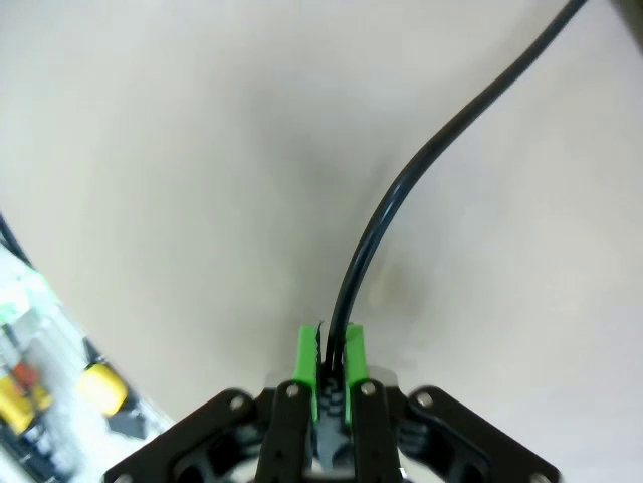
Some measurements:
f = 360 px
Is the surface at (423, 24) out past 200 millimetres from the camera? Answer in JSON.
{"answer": false}
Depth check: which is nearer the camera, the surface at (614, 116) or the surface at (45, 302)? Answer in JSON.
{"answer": "surface at (614, 116)"}
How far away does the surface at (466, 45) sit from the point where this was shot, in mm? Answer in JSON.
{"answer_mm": 149}
